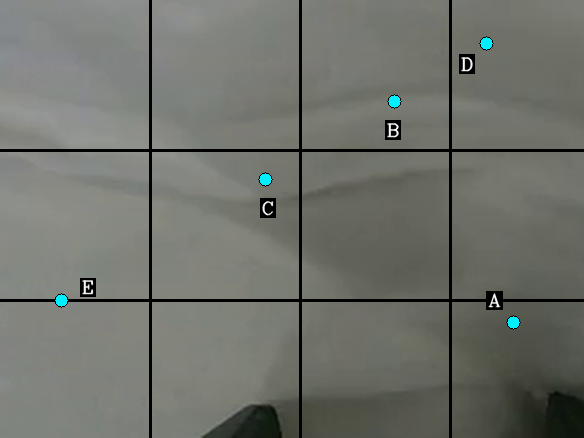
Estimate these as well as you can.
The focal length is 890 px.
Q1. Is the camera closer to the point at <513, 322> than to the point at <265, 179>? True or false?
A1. True

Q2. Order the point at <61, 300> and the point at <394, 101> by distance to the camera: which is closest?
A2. point at <394, 101>

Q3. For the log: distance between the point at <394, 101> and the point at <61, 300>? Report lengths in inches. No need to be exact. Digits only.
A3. 4

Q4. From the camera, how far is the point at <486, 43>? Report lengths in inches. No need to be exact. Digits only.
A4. 6

